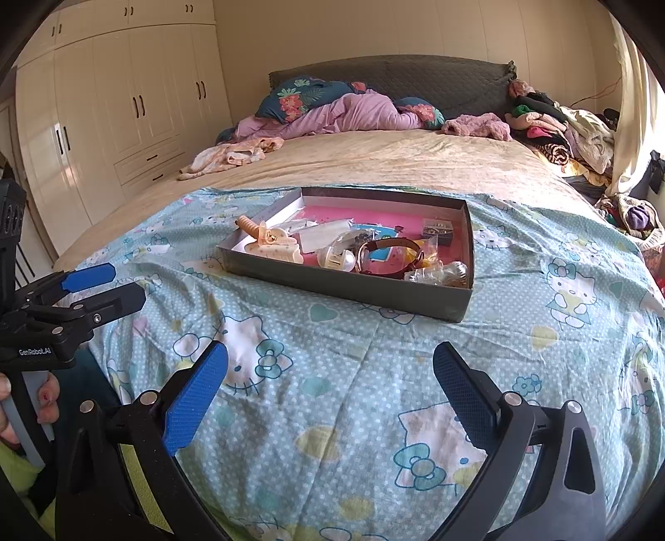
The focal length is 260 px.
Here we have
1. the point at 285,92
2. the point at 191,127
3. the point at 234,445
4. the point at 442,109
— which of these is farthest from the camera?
the point at 191,127

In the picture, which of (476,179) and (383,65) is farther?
(383,65)

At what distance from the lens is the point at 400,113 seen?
1317mm

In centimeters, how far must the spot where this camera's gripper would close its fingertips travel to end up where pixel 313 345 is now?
10.4

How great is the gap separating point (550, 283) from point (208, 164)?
1263mm

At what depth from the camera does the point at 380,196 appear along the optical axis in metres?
0.415

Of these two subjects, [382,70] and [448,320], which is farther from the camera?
[382,70]

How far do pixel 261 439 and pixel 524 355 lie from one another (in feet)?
0.761

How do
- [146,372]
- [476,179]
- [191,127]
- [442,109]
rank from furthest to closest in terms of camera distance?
[191,127]
[442,109]
[476,179]
[146,372]

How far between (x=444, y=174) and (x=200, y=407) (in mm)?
682

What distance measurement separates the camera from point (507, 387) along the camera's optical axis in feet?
0.514

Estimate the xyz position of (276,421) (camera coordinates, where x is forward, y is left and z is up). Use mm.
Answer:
(170, 42, -113)

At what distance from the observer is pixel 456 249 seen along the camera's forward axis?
31.0 centimetres

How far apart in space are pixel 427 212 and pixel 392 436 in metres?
0.339

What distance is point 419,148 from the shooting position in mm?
854

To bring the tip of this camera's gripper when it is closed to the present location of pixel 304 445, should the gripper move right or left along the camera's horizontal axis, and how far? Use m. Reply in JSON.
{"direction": "left", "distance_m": 0.020}

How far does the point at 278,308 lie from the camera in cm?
26.3

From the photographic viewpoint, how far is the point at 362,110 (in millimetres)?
1282

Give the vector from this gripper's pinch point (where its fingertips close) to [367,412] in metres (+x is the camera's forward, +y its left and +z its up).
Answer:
(0.040, -0.026, -0.067)

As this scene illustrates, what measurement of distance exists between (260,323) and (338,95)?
63.42 inches

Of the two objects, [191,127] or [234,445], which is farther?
[191,127]

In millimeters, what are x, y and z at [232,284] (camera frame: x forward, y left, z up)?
(292, 118, -13)

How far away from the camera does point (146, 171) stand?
1.729 metres

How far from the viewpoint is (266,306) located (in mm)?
268

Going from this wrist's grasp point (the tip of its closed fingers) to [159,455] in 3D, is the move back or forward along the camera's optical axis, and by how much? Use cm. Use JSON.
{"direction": "back", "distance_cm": 8.7}

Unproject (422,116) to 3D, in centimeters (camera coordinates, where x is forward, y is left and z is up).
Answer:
(125.2, -55.4, 94.3)

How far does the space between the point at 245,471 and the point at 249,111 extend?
310.6 cm
